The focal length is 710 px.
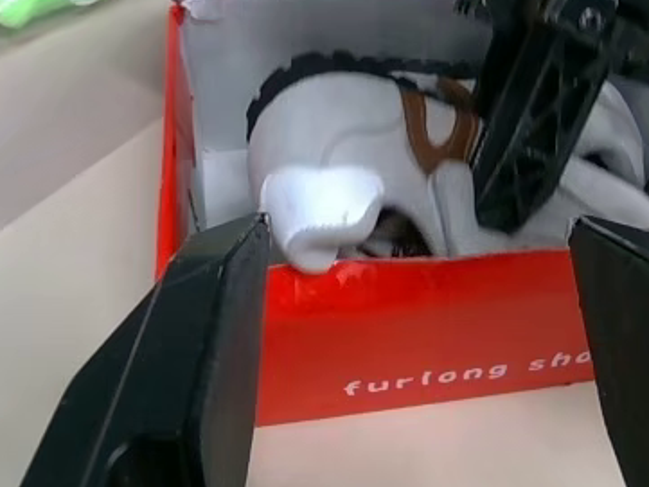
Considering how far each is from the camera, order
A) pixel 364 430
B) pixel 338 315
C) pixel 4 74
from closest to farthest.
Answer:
pixel 338 315 < pixel 364 430 < pixel 4 74

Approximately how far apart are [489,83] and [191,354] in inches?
7.28

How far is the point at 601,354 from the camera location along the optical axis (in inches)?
3.61

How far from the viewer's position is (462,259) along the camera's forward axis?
17.8 centimetres

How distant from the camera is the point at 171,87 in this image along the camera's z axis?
0.25 m

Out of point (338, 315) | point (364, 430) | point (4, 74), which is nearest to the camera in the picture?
point (338, 315)

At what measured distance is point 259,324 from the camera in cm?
9.7

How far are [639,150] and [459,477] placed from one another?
139mm

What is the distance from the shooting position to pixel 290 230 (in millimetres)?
174

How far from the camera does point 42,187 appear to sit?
1.054 feet

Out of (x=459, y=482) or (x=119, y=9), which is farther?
(x=119, y=9)

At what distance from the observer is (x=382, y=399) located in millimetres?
233

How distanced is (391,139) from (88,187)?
0.497ft

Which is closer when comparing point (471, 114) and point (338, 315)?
point (338, 315)

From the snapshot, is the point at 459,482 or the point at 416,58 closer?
the point at 459,482

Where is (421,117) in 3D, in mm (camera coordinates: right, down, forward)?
(33, -42, 235)

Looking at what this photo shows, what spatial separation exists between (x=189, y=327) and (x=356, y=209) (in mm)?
116

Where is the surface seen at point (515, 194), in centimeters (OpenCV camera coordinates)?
(5.6, -1.4, 20.5)

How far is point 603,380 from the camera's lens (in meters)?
0.09

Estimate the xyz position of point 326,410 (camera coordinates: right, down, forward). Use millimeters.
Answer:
(1, 54, 234)

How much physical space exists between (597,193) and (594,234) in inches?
5.54

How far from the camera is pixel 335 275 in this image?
17.8cm

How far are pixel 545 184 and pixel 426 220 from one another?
0.04 m
